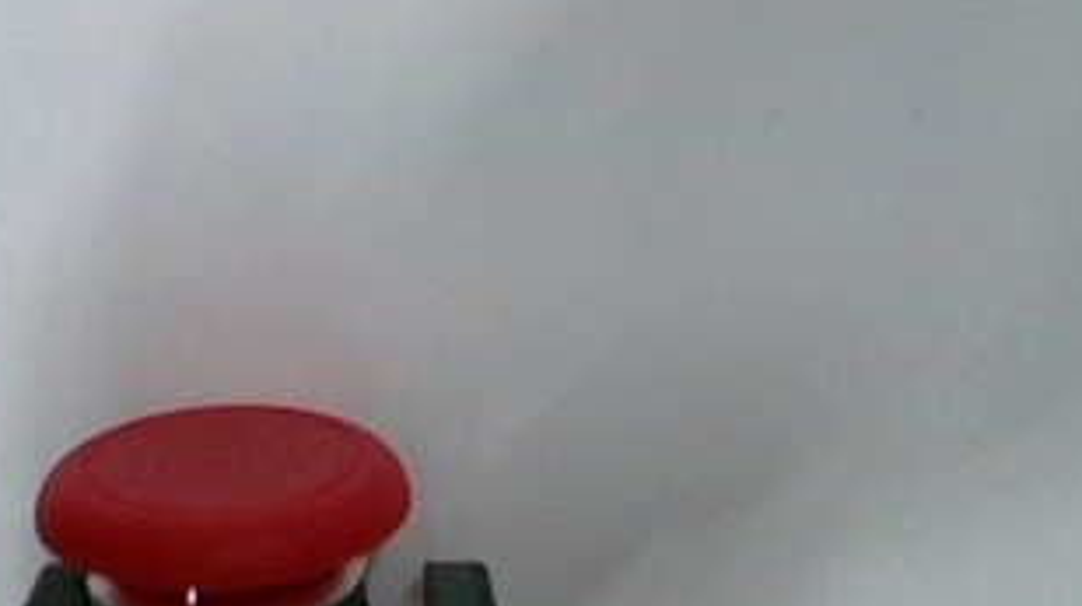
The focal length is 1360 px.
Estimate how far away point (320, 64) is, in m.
0.18
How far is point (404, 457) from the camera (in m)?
0.18
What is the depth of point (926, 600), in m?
0.19
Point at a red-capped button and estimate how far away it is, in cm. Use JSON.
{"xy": [215, 513], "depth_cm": 13.8}
